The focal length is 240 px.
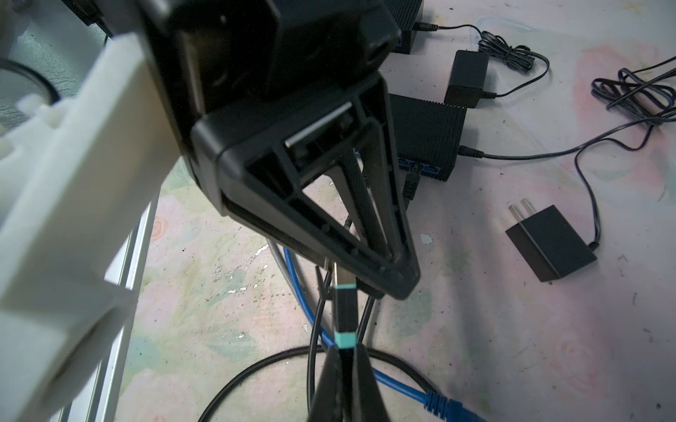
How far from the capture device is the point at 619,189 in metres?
0.22

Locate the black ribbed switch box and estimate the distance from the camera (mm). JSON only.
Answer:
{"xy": [428, 134], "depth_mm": 235}

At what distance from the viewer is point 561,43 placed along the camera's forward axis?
28.2 cm

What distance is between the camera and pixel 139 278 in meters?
0.26

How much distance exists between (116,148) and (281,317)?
193 mm

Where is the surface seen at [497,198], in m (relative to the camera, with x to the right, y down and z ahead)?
(0.151, -0.021, 0.234)

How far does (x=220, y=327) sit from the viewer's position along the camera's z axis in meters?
0.23

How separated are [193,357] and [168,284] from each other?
0.08 m

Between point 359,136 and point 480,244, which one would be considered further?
point 480,244

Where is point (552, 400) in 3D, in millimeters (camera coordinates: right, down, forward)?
(159, 128, 181)

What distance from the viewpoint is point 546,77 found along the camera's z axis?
270 mm

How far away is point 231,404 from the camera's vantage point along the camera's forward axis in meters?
0.21

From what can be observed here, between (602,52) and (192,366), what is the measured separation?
538mm

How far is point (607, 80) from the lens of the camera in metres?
0.25

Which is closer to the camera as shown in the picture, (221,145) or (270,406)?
(221,145)

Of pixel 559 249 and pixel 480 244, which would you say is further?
pixel 480 244

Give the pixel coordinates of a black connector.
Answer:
(410,183)

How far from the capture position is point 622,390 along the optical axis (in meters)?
0.18

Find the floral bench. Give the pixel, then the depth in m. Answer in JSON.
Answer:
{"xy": [494, 347], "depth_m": 0.196}

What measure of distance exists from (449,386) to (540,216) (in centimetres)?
15.2
